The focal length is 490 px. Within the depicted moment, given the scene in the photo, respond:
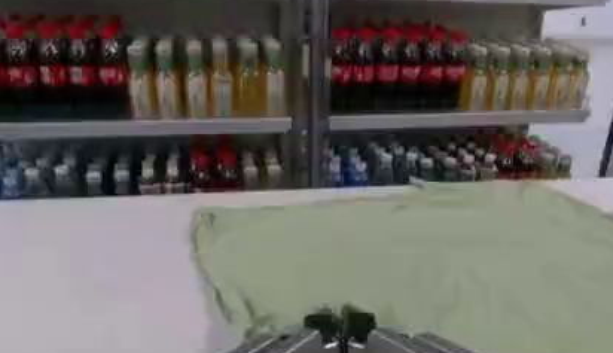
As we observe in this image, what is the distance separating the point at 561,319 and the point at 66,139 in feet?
4.822

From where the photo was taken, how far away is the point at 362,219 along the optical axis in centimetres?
63.2

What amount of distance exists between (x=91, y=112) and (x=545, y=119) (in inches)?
53.08

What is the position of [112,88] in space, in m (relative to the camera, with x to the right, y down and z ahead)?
(-0.509, -0.229, 1.300)

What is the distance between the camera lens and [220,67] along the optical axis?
134.1cm

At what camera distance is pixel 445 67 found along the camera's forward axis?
1.476 metres

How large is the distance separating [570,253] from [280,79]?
0.962 meters

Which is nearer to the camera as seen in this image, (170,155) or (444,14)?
(170,155)

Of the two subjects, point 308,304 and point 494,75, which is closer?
point 308,304

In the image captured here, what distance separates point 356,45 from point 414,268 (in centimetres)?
100.6

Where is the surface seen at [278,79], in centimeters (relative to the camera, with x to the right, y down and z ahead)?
(-7.6, -26.6, 137.4)

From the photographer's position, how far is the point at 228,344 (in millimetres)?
396

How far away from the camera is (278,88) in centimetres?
138.2

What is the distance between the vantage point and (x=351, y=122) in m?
1.428

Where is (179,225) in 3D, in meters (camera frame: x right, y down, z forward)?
(-0.155, 0.060, 0.599)

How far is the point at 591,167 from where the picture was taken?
2388 millimetres

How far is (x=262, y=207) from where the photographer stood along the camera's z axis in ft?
2.145

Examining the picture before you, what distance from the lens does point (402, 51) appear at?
4.748 feet

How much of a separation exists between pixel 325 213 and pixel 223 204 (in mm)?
138

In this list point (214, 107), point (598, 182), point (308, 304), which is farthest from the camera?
point (214, 107)

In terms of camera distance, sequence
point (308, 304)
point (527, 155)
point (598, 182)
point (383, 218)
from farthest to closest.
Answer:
1. point (527, 155)
2. point (598, 182)
3. point (383, 218)
4. point (308, 304)

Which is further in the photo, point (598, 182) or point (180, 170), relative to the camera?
point (180, 170)

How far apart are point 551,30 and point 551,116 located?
1.726 ft
